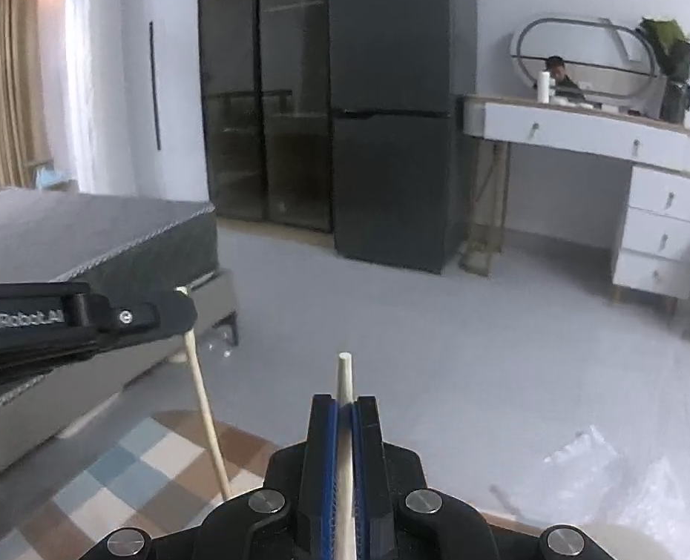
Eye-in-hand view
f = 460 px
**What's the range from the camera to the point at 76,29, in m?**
From the viewpoint of this photo, the point at 76,29 is 2.138 metres away.

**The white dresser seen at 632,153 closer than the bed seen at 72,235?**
nope

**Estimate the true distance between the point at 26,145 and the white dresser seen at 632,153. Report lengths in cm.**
From the point at 26,145 to the white dresser seen at 632,153 it is 461.5 centimetres.

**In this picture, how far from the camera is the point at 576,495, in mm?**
The distance from the camera to the point at 576,495 is 802 millimetres.

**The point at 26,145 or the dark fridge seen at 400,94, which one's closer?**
Of the point at 26,145 and the dark fridge seen at 400,94, the one nearer the lens is the dark fridge seen at 400,94.

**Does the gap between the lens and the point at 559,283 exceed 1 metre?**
yep

